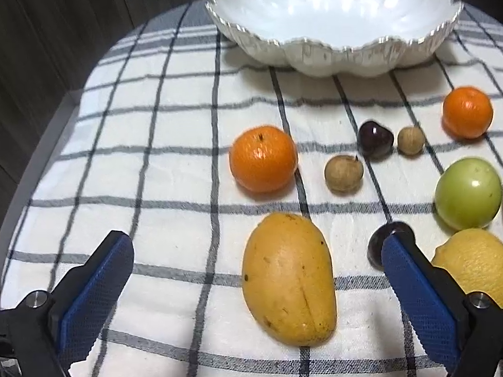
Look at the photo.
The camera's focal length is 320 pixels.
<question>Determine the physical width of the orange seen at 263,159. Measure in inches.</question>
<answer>~1.8 in</answer>
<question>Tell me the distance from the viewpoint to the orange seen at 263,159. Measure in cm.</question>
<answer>~20.4 cm</answer>
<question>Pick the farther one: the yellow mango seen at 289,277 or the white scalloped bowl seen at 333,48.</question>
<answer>the white scalloped bowl</answer>
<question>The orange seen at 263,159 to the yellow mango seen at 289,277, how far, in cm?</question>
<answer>~8.1 cm</answer>
